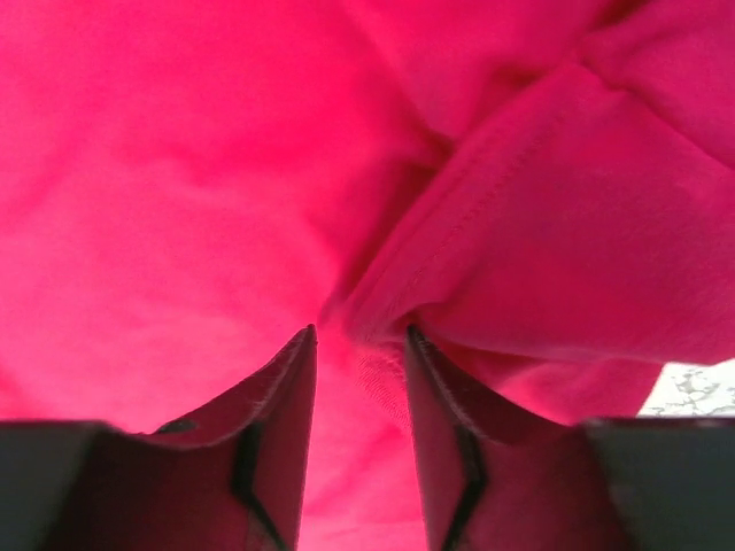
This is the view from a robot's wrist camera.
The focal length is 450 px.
Prompt: dist the spot at pixel (642, 25) to the spot at pixel (430, 194), in millimeters?
Response: 53 mm

Prompt: dist the spot at pixel (60, 59) to the spot at pixel (149, 269), in millimeters?
Response: 66 mm

Prompt: dist the spot at pixel (283, 98) to the spot at pixel (343, 364), in millimeters?
Response: 91 mm

